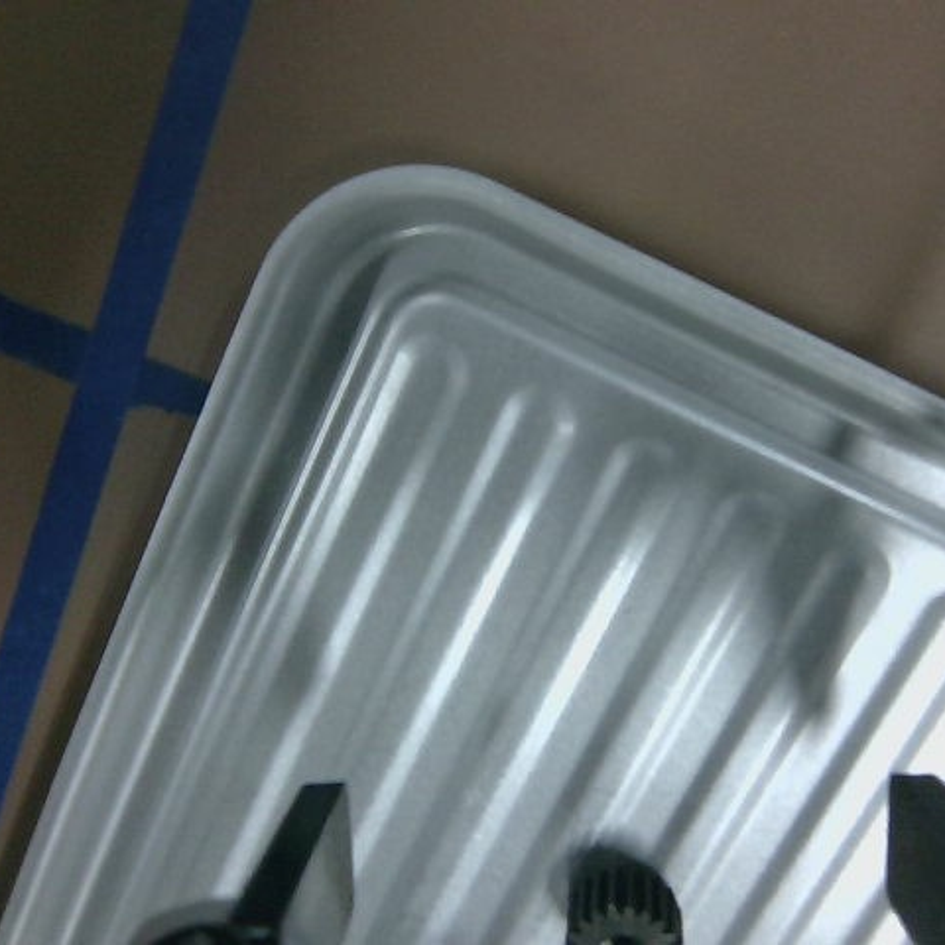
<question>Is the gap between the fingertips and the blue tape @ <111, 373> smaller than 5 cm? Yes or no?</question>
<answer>No.</answer>
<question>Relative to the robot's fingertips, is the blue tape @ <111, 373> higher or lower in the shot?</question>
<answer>Higher.</answer>
